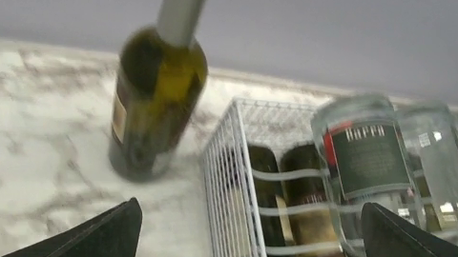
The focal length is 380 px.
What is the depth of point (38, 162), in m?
0.415
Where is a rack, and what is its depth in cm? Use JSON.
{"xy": [278, 126], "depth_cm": 57.3}
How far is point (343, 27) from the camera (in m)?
0.545
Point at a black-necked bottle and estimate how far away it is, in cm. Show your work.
Position in the image: (163, 63)
Edge pixels: (121, 53), (206, 65)
Size in the image = sqrt((206 - 121)**2 + (65 - 53)**2) = 86 px
Real size ~ 6.8 cm
Distance from the camera = focal length * real size / size in the image = 380 * 6.8 / 86 = 30.0 cm
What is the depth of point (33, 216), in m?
0.391
